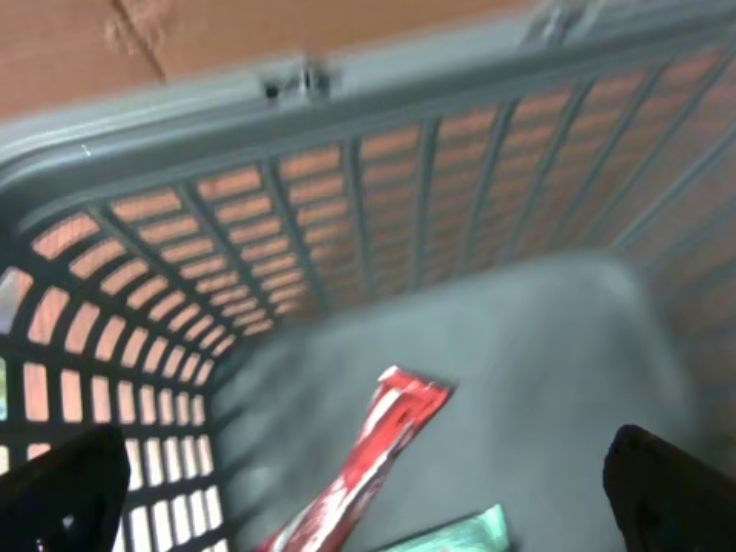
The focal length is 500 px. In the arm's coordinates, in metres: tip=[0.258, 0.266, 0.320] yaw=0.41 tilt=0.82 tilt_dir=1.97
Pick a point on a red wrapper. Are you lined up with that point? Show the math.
Red wrapper: pixel (408, 400)
Going straight down, the gripper lands at: (355, 461)
Error right in the image ~ 0.038 m
Error up in the image ~ 0.042 m
Image right, in the arm's axes = (cos(yaw), sin(yaw)) = (cos(0.41), sin(0.41)) = (0.917, 0.399)
Image up, in the arm's axes = (-sin(yaw), cos(yaw)) = (-0.399, 0.917)
Move = error right * image right + error up * image up = 0.038 * (0.917, 0.399) + 0.042 * (-0.399, 0.917) = (0.018, 0.054) m
New position = tip + move = (0.258, 0.266) + (0.018, 0.054) = (0.276, 0.320) m
Length of the move = sqrt(0.018**2 + 0.054**2) = 0.057 m
Lined up (within 0.02 m)? 0.057 >= 0.02, so no
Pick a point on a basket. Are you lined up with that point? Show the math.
Basket: pixel (172, 255)
Going straight down, the gripper lands at: (355, 461)
Error right in the image ~ -0.097 m
Error up in the image ~ 0.098 m
Image right, in the arm's axes = (cos(yaw), sin(yaw)) = (cos(0.41), sin(0.41)) = (0.917, 0.399)
Image up, in the arm's axes = (-sin(yaw), cos(yaw)) = (-0.399, 0.917)
Move = error right * image right + error up * image up = -0.097 * (0.917, 0.399) + 0.098 * (-0.399, 0.917) = (-0.128, 0.051) m
New position = tip + move = (0.258, 0.266) + (-0.128, 0.051) = (0.130, 0.317) m
Length of the move = sqrt((-0.128)**2 + 0.051**2) = 0.138 m
Lined up (within 0.02 m)? 0.138 >= 0.02, so no
